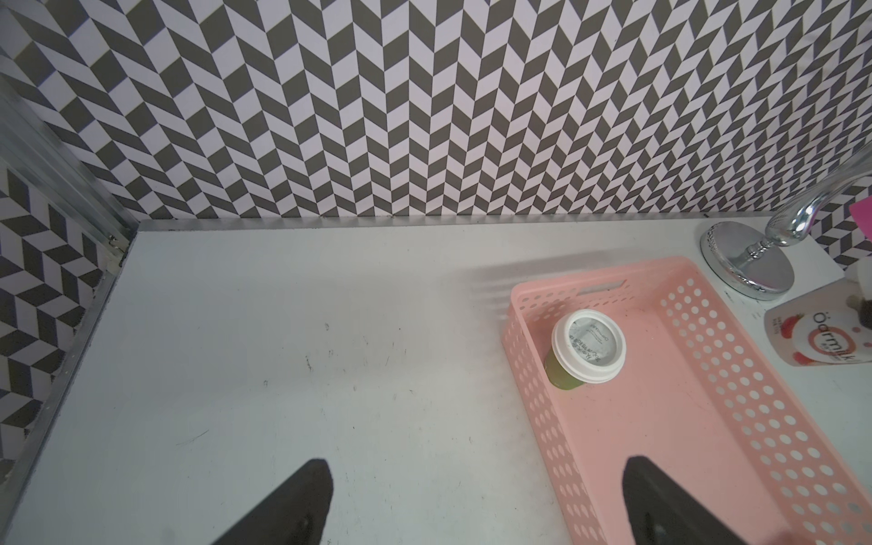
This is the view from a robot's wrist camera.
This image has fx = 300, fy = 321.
From the jaws, how far left or right is the lid at (588,343)?
131 mm to the right.
How big is the sideways gap from the hand to the pink basket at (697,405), and which way?
290 mm to the right.
How far ahead of the fingertips, along the gripper's axis, is the pink basket?
210 mm.
